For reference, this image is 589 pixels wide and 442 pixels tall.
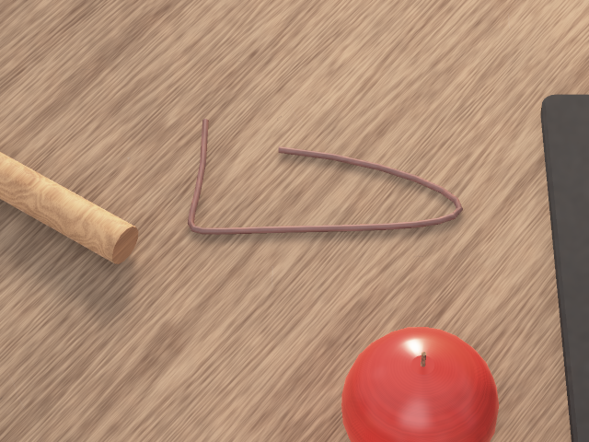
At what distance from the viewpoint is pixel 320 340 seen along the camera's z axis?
97.5cm

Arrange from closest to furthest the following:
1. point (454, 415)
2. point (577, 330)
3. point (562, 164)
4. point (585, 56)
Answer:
point (454, 415), point (577, 330), point (562, 164), point (585, 56)

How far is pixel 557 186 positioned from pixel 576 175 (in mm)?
15

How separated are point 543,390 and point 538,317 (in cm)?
5.0

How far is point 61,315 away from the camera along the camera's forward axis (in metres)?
0.989

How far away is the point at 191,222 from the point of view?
102.6 centimetres

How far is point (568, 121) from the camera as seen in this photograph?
106.1 centimetres

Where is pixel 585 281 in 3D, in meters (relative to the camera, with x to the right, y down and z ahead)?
(0.168, 0.035, 0.984)

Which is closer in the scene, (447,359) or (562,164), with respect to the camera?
(447,359)

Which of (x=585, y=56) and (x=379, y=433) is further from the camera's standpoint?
(x=585, y=56)

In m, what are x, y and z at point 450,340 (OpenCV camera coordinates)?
(0.081, 0.062, 0.890)

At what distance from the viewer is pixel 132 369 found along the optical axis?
3.165 ft

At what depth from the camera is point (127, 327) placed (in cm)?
98.3

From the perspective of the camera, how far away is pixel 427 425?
0.862m

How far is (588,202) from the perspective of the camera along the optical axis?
1020 millimetres

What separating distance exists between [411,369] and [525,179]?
220 mm

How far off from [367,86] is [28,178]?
229 mm

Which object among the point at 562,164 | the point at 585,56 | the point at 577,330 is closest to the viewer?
the point at 577,330

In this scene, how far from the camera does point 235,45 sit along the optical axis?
3.684ft

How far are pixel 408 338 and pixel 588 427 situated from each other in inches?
4.62

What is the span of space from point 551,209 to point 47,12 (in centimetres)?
36.8

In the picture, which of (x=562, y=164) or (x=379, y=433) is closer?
(x=379, y=433)

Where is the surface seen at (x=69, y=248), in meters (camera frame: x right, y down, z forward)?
(-0.135, 0.016, 1.020)
